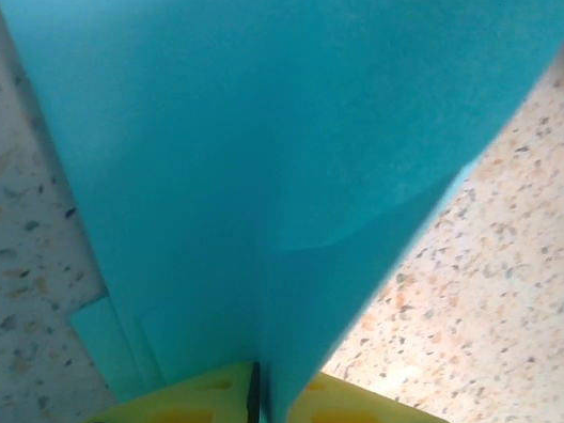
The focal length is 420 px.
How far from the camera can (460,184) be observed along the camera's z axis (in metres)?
0.115

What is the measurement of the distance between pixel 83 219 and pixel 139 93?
24 mm

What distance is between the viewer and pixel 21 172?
0.216 feet

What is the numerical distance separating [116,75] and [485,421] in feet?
0.507

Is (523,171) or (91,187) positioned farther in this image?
(523,171)

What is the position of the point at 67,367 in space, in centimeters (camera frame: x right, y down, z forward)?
(-4.0, 2.9, 7.4)

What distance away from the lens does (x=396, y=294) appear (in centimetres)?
11.1

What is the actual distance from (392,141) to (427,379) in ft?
0.238

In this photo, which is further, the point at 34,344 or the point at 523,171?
the point at 523,171

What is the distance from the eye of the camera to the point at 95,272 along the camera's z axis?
7.4 cm

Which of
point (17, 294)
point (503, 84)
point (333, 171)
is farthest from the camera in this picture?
point (503, 84)

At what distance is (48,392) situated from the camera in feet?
0.240

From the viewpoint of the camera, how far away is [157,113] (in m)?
0.074

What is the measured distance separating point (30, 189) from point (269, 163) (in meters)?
0.044

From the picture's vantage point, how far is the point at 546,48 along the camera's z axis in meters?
0.121

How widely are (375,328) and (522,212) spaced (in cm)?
6.1

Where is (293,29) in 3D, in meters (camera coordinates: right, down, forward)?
(0.002, -0.036, 0.083)

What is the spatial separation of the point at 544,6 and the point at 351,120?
0.069 metres

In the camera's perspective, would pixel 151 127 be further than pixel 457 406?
No

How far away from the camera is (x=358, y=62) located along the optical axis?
0.303 ft

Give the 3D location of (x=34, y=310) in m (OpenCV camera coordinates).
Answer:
(-0.044, 0.017, 0.070)

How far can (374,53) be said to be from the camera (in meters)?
0.094

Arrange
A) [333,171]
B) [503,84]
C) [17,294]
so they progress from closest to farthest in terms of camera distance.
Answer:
1. [17,294]
2. [333,171]
3. [503,84]
